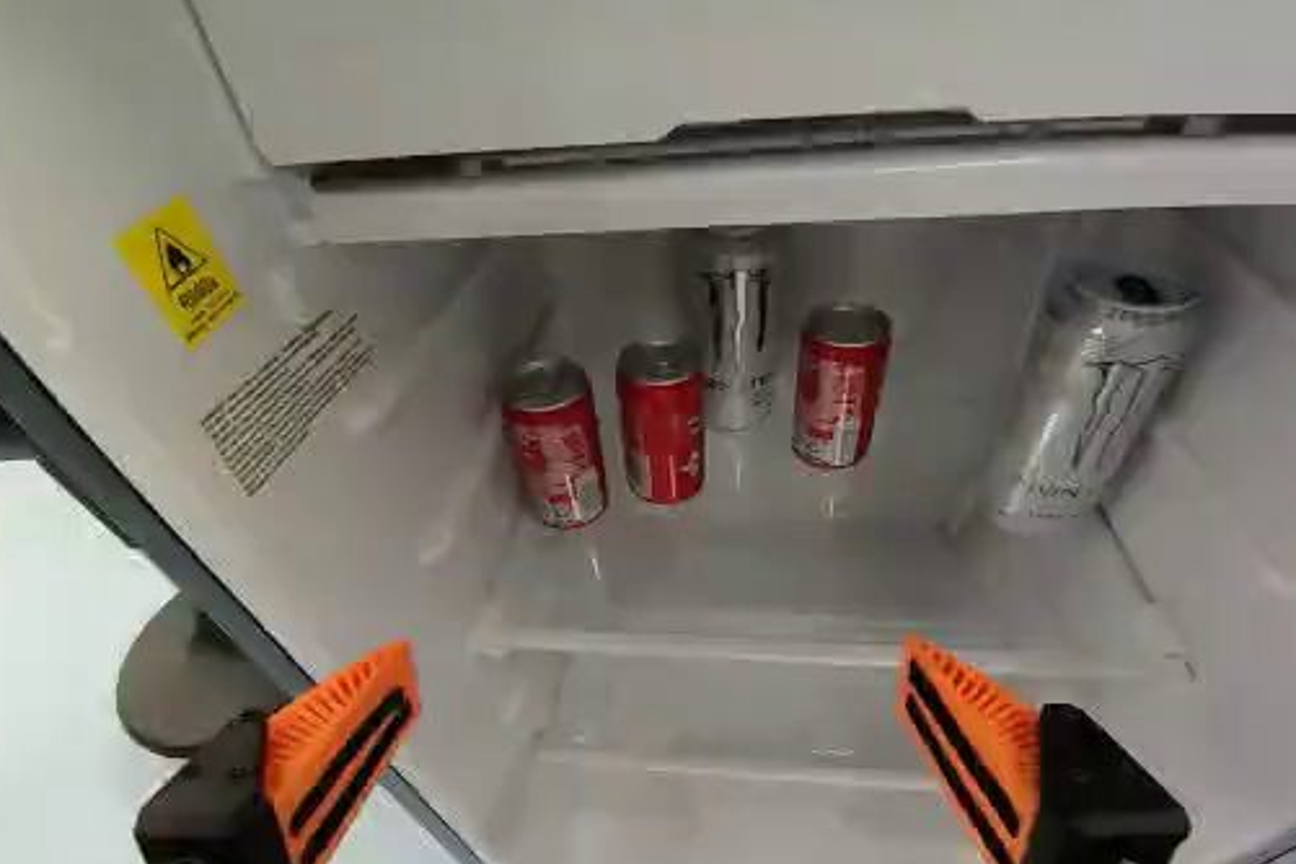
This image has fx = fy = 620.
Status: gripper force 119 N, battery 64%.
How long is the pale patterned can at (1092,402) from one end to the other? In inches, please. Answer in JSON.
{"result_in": 5.8}
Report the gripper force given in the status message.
119 N
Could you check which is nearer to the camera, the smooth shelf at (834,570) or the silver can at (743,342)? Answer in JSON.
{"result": "silver can"}
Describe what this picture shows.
An orange-tipped gripper faces the inside of a white refrigerator holding several red and silver drink cans.
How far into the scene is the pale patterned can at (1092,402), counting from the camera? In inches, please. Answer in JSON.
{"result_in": 12.5}
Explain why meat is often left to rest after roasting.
Resting lets the juices settle back through the meat so that it stays moist when cut.
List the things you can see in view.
Three red cans, two silver-white cans, a yellow warning sticker, a white fridge interior and two orange gripper fingers.
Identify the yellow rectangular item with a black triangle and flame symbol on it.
It is a flammability warning sticker.
